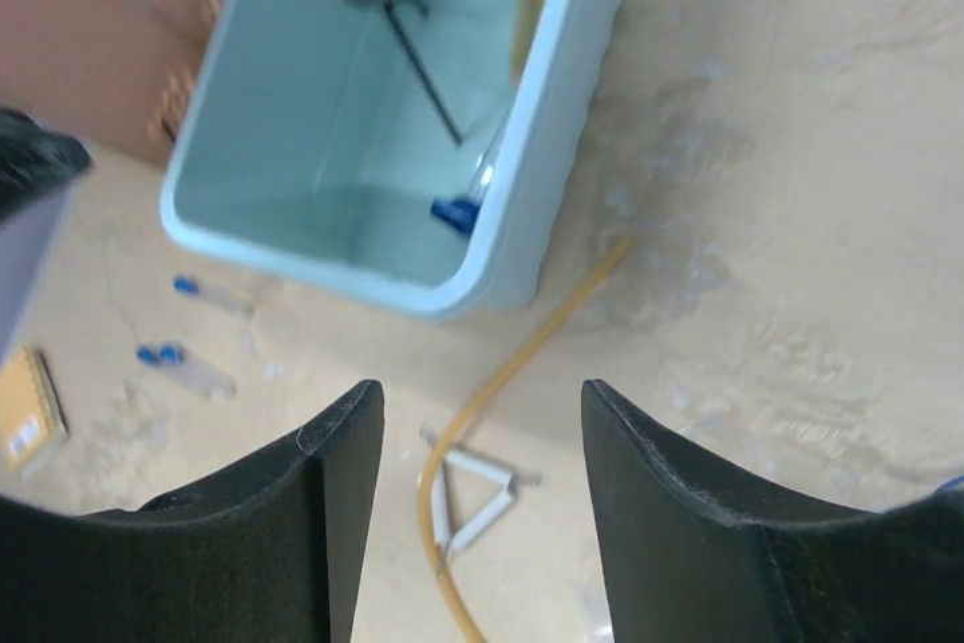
What is the fingertip distance to the amber hose at <612, 260>? Report lengths in m. Just the number. 0.25
